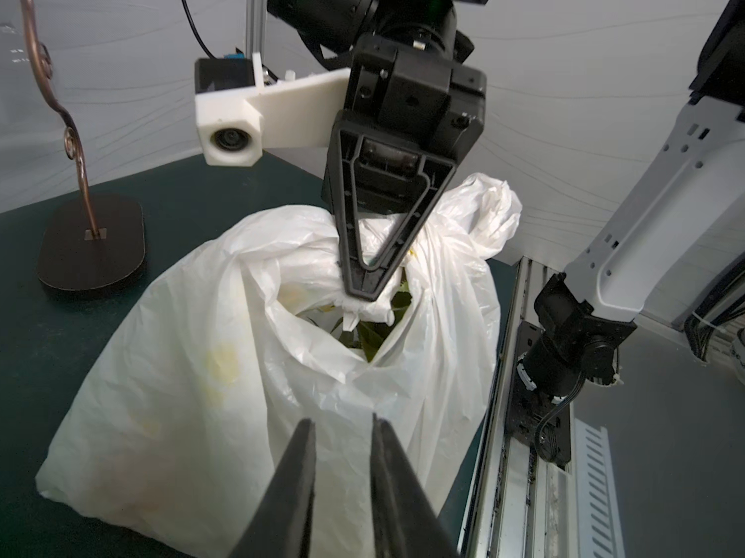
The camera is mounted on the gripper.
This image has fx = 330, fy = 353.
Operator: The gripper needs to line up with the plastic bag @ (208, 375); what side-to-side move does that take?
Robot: left 0.055 metres
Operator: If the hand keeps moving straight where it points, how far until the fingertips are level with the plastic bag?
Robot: 0.038 metres
